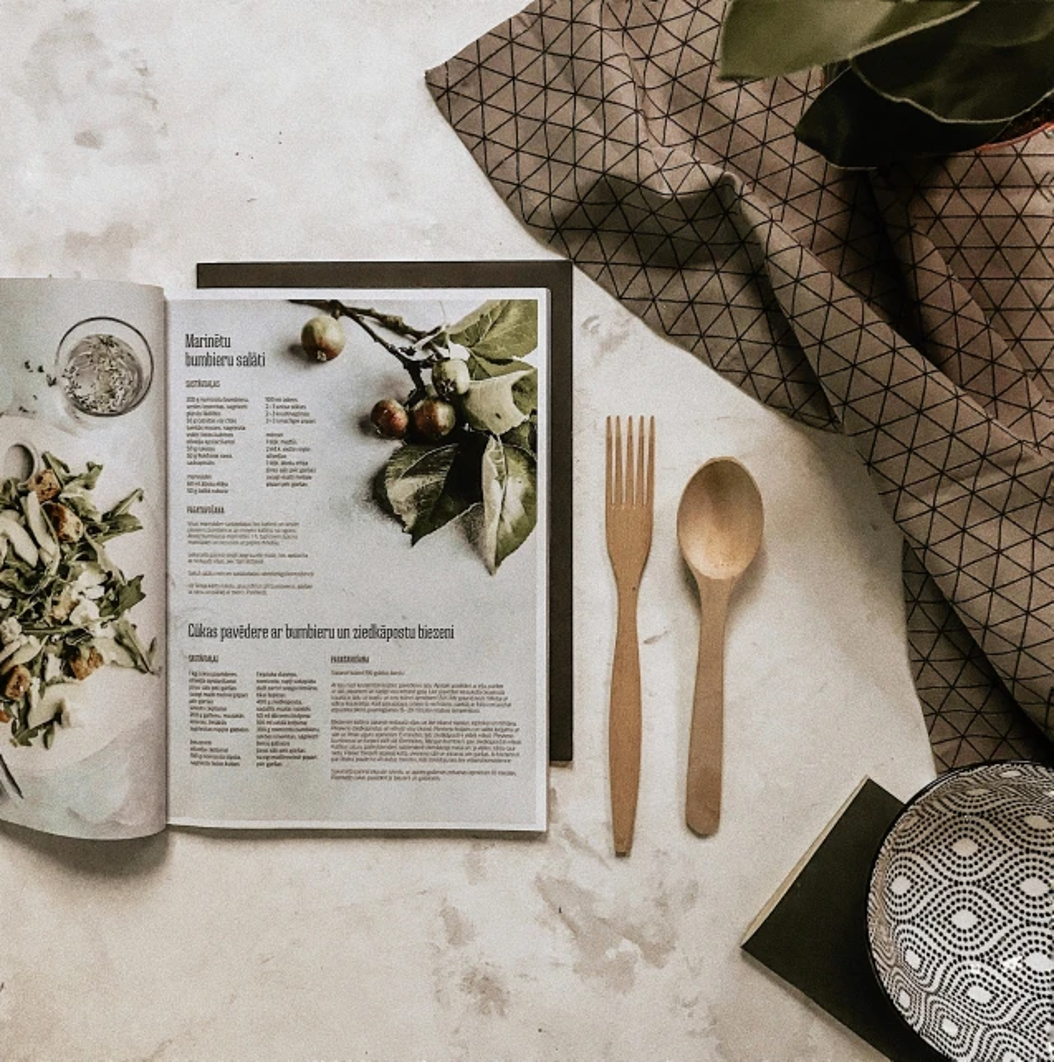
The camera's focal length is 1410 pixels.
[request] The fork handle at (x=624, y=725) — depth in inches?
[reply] 28.8
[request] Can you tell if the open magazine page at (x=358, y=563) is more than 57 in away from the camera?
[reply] No.
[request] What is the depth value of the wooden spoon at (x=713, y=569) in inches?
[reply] 28.7
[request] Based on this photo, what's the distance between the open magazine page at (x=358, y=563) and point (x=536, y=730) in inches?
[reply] 5.0
